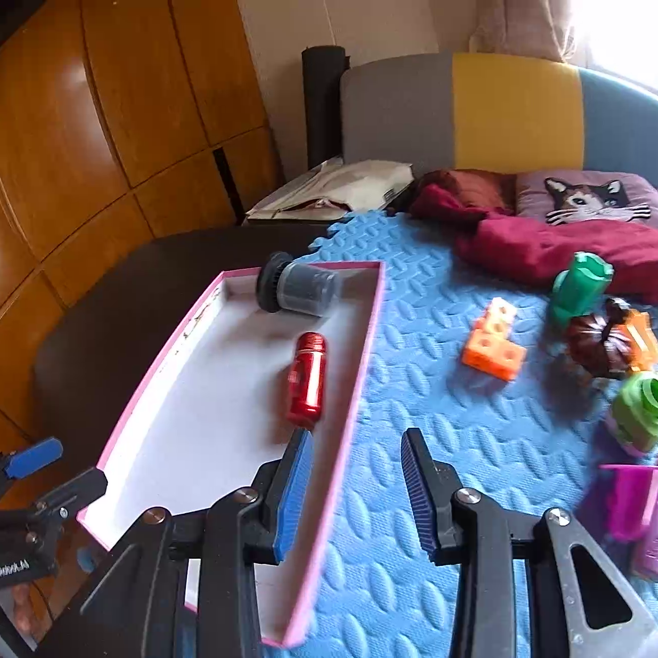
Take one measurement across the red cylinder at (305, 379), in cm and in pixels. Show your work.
Actual span ~ 2.5 cm
Edges: (288, 379), (324, 381)
Span in the image = sqrt((324 - 288)**2 + (381 - 379)**2) = 36 px
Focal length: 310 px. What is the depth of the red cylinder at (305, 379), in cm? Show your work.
Depth = focal length * actual span / span in the image = 310 * 2.5 / 36 = 21.5 cm
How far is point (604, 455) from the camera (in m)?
0.155
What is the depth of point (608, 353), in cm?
16.6
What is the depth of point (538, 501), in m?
0.149
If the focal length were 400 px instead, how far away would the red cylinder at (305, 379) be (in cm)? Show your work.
Depth = focal length * actual span / span in the image = 400 * 2.5 / 36 = 27.8 cm
